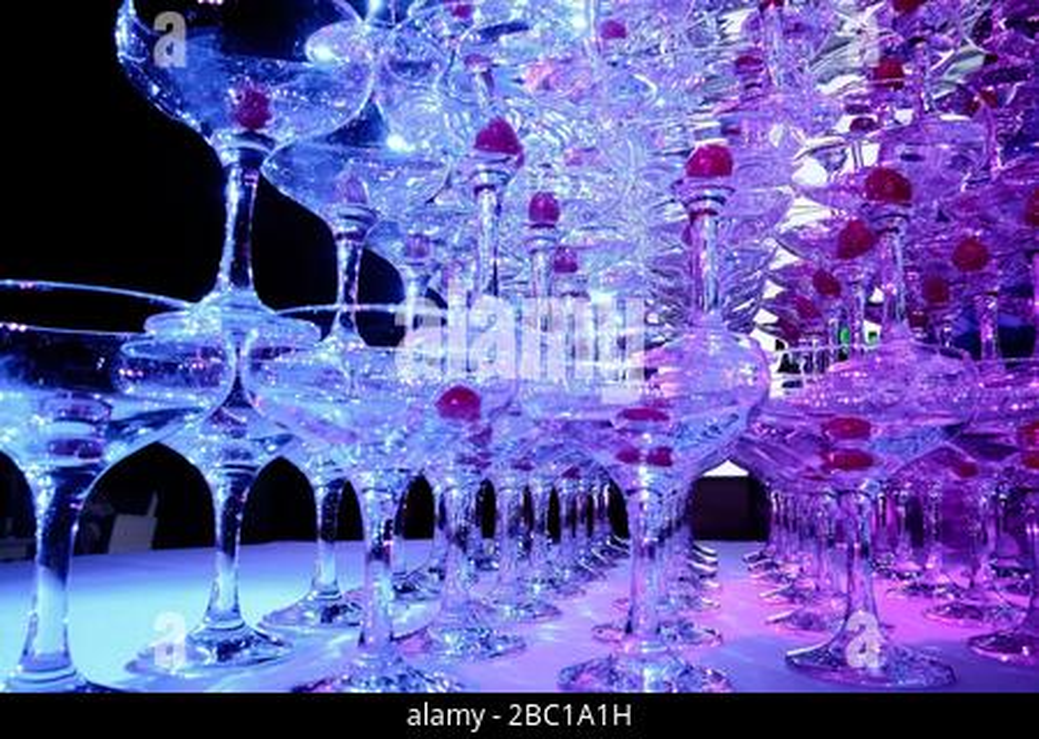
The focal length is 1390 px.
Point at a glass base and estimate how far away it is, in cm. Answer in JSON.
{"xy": [384, 677], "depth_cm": 48.5}
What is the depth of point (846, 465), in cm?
57.9
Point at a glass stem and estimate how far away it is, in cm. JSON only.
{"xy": [54, 573], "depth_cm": 47.7}
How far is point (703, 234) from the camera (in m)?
0.587
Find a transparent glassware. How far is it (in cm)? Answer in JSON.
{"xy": [370, 449], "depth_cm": 49.4}
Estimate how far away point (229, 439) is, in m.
0.602
